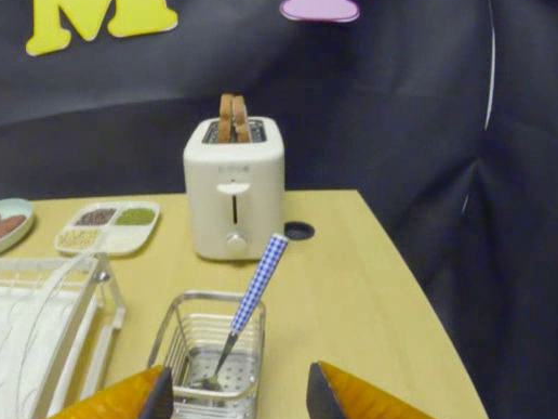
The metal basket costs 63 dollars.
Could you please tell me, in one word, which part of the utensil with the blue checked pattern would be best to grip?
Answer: Handle
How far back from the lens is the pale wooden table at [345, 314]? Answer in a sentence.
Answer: Relative to the camera, the pale wooden table at [345, 314] sits at a depth of 36.4 cm.
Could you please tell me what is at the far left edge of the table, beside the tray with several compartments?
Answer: It is a round, pale dish with something reddish-brown in it.
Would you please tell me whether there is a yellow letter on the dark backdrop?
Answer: Yes, there is a yellow letter on the dark backdrop.
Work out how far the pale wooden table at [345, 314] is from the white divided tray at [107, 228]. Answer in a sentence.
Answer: Measured in 3D, the distance from the pale wooden table at [345, 314] to the white divided tray at [107, 228] is 38.5 cm.
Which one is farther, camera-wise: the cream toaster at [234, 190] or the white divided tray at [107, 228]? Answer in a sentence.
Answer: Between the cream toaster at [234, 190] and the white divided tray at [107, 228], the object deeper in the scene is the white divided tray.
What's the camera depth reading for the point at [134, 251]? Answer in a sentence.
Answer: From the lens, the point at [134, 251] is about 46.2 cm away.
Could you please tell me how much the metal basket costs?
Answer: 63 dollars
